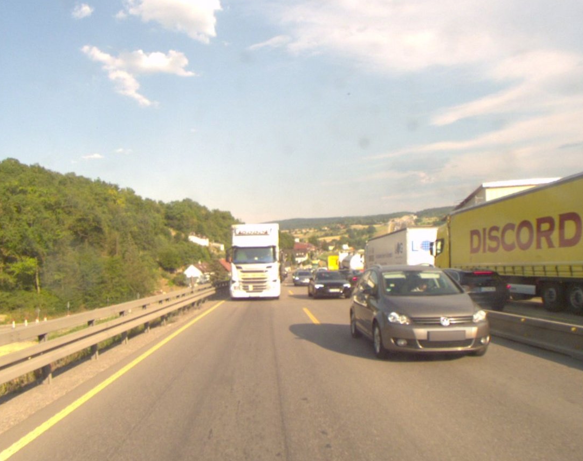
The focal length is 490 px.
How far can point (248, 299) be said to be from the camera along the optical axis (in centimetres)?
2633

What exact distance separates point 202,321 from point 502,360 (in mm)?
9699

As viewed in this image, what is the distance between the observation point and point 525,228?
1715 centimetres

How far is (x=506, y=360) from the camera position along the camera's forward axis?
28.1 feet

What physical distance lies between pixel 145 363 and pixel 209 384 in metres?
2.32

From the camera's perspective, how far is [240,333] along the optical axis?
12453 mm

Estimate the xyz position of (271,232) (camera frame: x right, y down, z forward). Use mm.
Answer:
(-1175, 191, 26128)

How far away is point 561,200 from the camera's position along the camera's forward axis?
1517 centimetres

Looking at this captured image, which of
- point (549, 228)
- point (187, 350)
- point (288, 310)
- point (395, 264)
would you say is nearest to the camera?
point (187, 350)

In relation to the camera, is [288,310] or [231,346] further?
[288,310]

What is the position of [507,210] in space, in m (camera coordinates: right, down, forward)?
(7.66, -0.61, 18.35)

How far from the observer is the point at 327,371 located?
7851mm

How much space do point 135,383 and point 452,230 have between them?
1914 cm

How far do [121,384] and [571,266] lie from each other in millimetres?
12722

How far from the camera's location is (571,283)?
576 inches

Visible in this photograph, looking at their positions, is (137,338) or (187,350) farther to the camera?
(137,338)

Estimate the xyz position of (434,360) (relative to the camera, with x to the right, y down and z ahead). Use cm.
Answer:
(247, 231, 862)

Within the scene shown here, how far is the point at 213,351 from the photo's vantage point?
392 inches

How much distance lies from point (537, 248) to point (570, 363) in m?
9.23

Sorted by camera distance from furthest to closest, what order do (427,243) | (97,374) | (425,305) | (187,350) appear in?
(427,243) → (187,350) → (425,305) → (97,374)

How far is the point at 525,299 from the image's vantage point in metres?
17.7

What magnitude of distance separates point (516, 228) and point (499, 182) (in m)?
30.4

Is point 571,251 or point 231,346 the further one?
point 571,251
